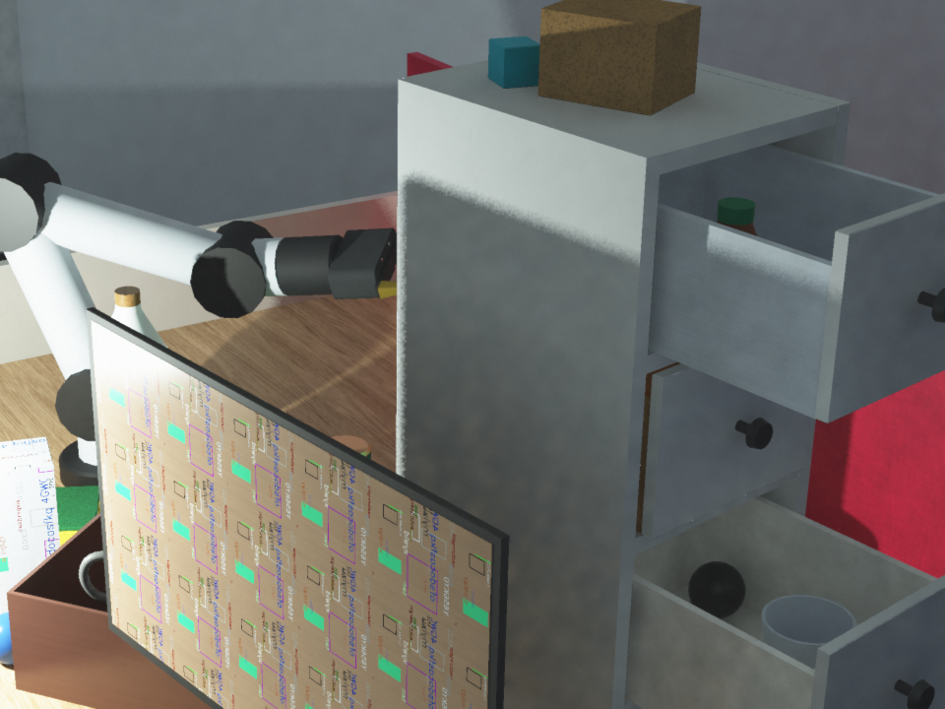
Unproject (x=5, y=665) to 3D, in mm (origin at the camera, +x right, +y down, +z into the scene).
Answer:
(-511, 340, 1926)

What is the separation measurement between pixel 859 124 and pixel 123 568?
2.704 meters

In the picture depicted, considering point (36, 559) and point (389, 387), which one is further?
point (389, 387)

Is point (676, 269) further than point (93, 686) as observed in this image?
No

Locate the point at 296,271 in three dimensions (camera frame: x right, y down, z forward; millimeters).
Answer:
(-220, -104, 2200)

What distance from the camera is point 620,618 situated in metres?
1.515

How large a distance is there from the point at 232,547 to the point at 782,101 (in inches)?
24.19

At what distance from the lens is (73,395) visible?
2.232 metres

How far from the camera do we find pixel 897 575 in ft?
5.111

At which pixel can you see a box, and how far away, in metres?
(619,53), 1.451 metres

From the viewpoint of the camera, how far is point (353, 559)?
1.413m

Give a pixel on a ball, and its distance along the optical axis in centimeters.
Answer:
[717,589], 166.0 centimeters

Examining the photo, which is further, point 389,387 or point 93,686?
point 389,387

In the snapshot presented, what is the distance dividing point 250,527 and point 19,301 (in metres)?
1.243

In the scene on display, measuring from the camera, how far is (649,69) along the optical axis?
56.77 inches

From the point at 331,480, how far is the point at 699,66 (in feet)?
1.723

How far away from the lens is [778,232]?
155.9 centimetres

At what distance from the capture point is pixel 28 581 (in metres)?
1.864

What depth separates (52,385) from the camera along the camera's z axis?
2.594m
